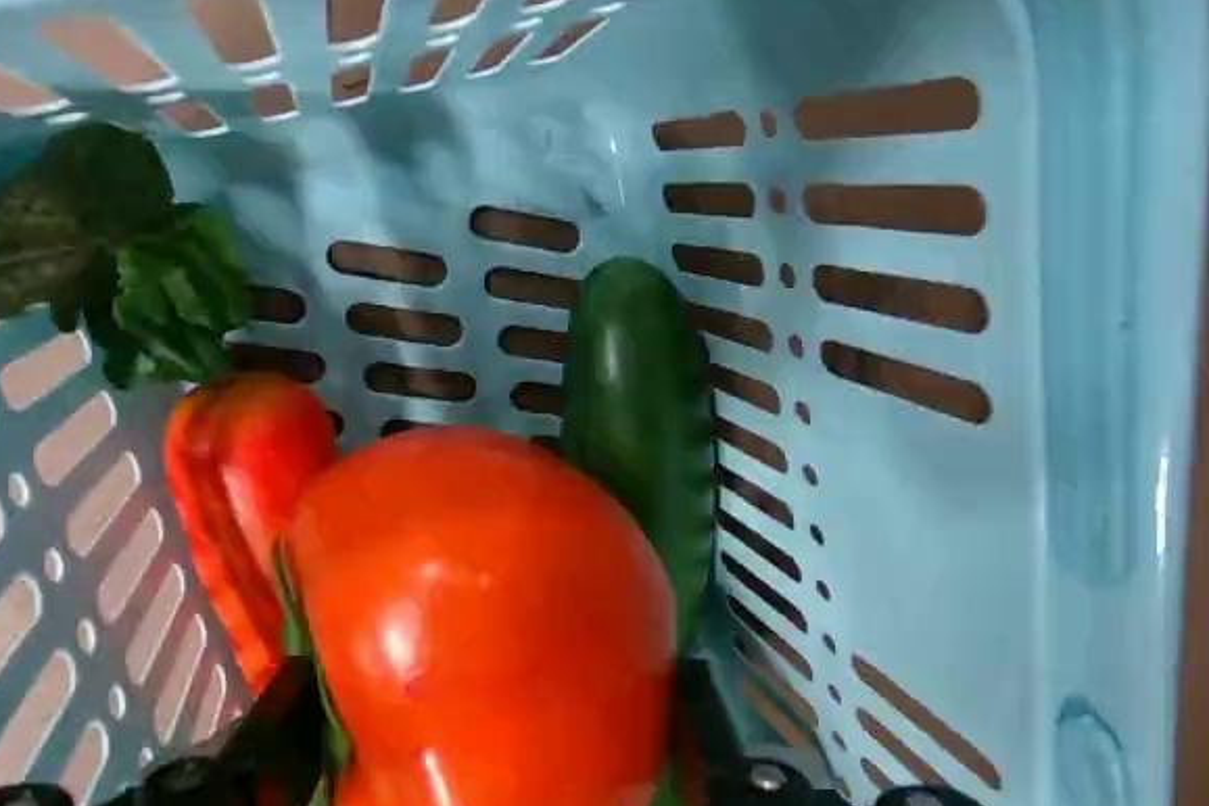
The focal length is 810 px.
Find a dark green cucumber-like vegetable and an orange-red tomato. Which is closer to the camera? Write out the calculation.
Dark green cucumber-like vegetable: at (637, 418), depth ≈ 21.8 cm
Orange-red tomato: at (489, 600), depth ≈ 12.3 cm
Compare the depths: 12.3 < 21.8
Closer to the camera: orange-red tomato
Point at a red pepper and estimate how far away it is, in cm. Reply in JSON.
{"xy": [247, 439], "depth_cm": 19.2}
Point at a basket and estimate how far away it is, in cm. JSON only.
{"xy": [898, 126], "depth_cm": 13.7}
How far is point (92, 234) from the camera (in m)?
0.17
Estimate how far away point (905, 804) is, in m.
0.10
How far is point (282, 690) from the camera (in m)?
0.13
